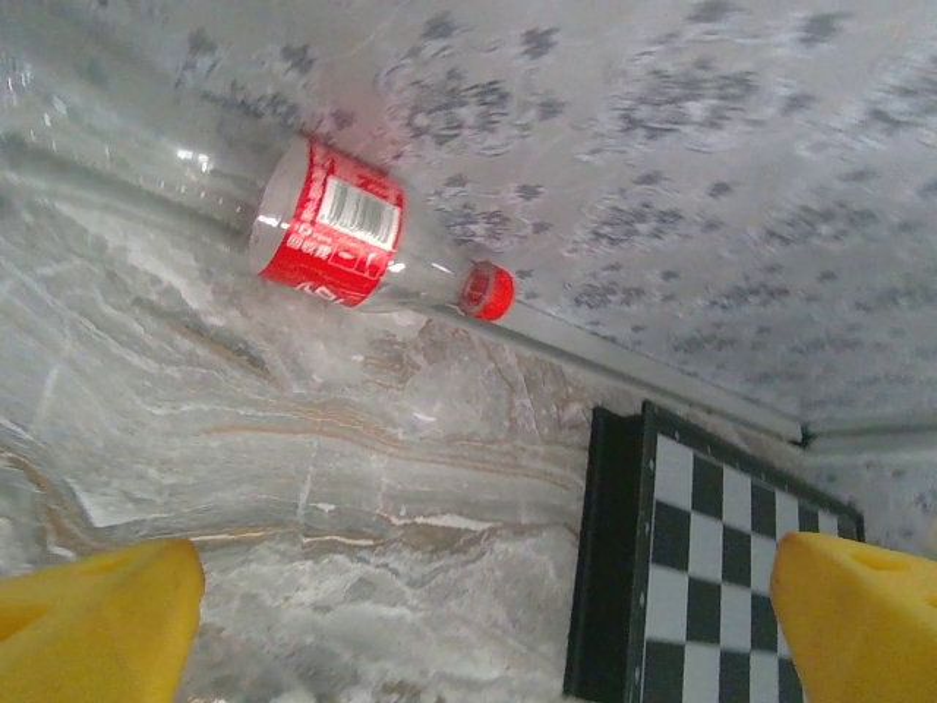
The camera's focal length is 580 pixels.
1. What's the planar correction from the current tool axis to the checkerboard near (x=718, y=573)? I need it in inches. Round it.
Shift 6 in right and 9 in down.
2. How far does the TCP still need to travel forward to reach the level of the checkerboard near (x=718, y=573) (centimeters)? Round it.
22 cm in the pointing direction.
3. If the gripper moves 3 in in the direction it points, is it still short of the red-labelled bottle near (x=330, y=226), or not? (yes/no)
Yes.
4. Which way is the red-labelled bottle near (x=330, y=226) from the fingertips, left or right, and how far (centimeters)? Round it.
6 cm left, more or less.
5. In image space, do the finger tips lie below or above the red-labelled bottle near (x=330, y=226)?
The finger tips appear below the red-labelled bottle near (x=330, y=226) in the frame.
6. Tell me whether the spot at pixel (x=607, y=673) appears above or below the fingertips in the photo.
The spot at pixel (x=607, y=673) appears below the fingertips in the photo.
